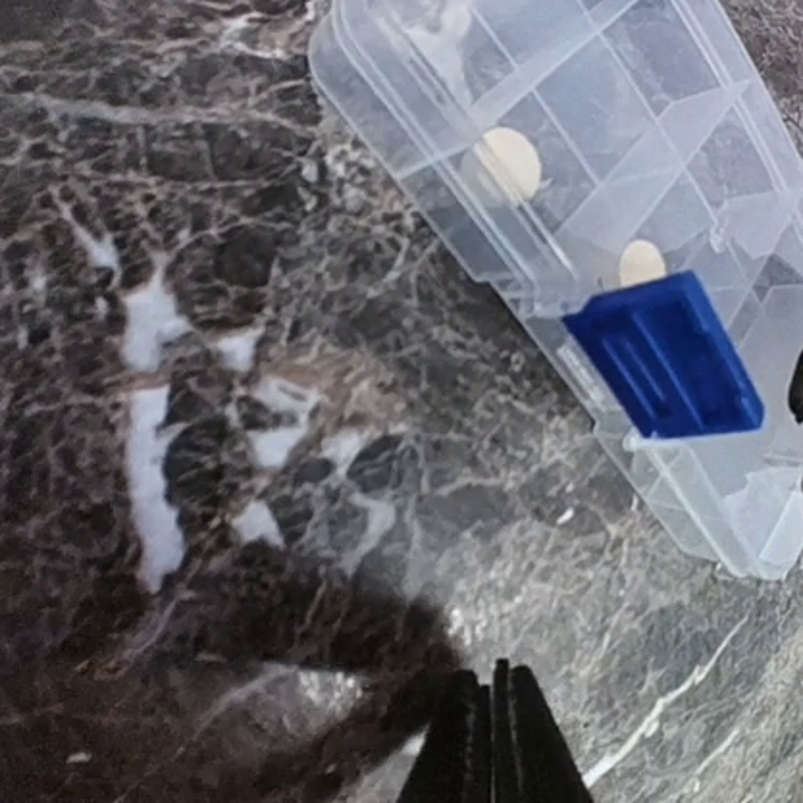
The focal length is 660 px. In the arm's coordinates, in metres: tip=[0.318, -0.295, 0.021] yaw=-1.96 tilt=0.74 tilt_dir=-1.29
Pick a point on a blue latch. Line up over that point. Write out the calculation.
Blue latch: at (655, 339)
Going straight down, the gripper lands at: (465, 675)
Offset right in the picture ≈ 0.009 m
Offset up in the picture ≈ 0.054 m
Picture right, in the arm's axes = (cos(yaw), sin(yaw)) = (cos(-1.96), sin(-1.96)) = (-0.379, -0.925)
Picture up, in the arm's axes = (-sin(yaw), cos(yaw)) = (0.925, -0.379)
Move = offset right × picture right + offset up × picture up = 0.009 × (-0.379, -0.925) + 0.054 × (0.925, -0.379) = (0.047, -0.029) m
Target = tip + move = (0.318, -0.295) + (0.047, -0.029) = (0.365, -0.324) m
Length of the move = √(0.047² + (-0.029)²) = 0.055 m
Already lined up (within 0.02 m)? 0.055 ≥ 0.02, so no
